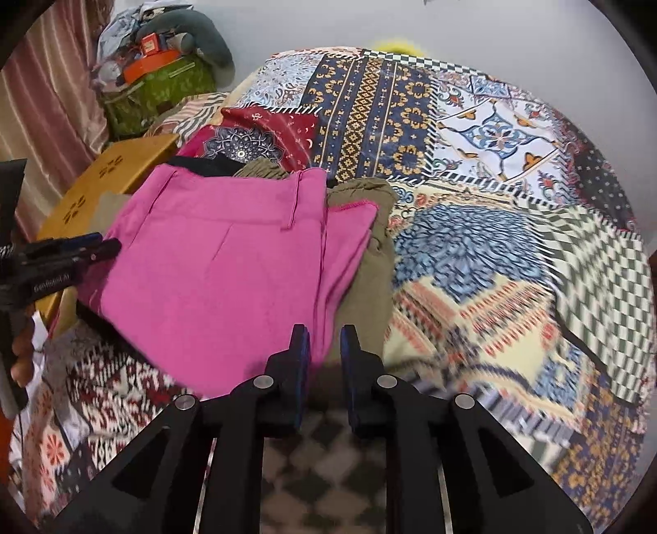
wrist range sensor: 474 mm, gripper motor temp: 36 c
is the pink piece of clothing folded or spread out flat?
folded
Distance of the spot at pixel <197, 369> from the lens? Round it. Tell me briefly.
Close to 0.12 m.
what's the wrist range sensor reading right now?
474 mm
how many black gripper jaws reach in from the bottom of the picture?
two
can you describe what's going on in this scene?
a black gripper is reaching toward some clothes, with a bright pink garment on top, lying on a round-looking surface covered in patchwork fabric. there's a yellow-brown piece with dark markings on the left, and a green container with some items piled on it behind that. a shiny pinkish curtain hangs in the top left corner.
Compute the depth of the patchwork-covered bed at <472, 136> in camera coordinates. Round it. Tell me briefly.
Looks like 0.27 m.
between the spot at pixel <467, 420> and the spot at pixel <276, 196> which is further from camera
Tell me briefly.
The spot at pixel <276, 196> is more distant.
